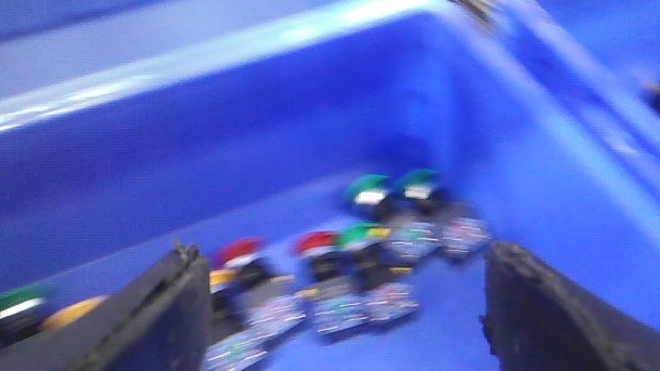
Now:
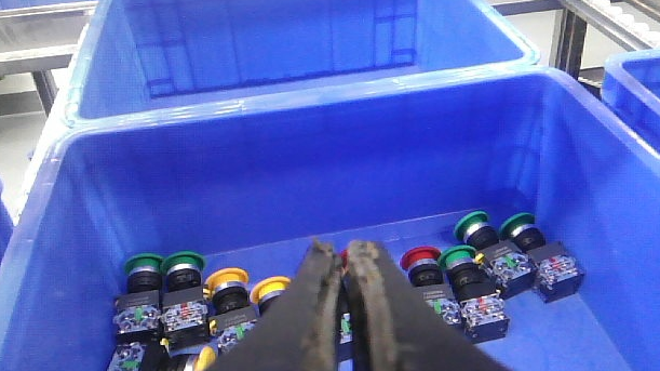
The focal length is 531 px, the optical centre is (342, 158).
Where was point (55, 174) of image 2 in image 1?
out of view
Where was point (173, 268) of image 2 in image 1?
[1, 310]
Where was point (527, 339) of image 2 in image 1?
[437, 318]
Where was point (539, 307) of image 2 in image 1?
[451, 279]
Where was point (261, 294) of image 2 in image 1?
hidden
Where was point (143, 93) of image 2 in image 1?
out of view
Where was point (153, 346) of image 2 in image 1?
out of view
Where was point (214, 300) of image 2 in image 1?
hidden
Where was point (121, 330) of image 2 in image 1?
out of view
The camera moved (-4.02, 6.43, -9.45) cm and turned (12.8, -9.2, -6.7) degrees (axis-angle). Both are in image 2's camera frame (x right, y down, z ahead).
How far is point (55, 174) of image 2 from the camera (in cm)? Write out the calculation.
Match in image 1: out of view, so can't triangulate
Estimated depth ≈ 37.1 cm
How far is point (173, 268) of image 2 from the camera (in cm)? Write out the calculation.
Match in image 1: (1, 310)
Lens distortion: small
Without the rotation = (1, 310) rotated by (-12.8, 9.2, 6.7) degrees = (68, 391)
Shift in y = 391 - 268 = 123 px
Pixels from centre = 391 - 158 = 233 px
Depth = (focal length × move down - pixels from centre × move ahead) / shift = (531 × 6.43 - 233 × (-9.45)) / 123 = (3414.33 - (-2201.85)) / 123 = 5616.18 / 123 = 45.7 cm
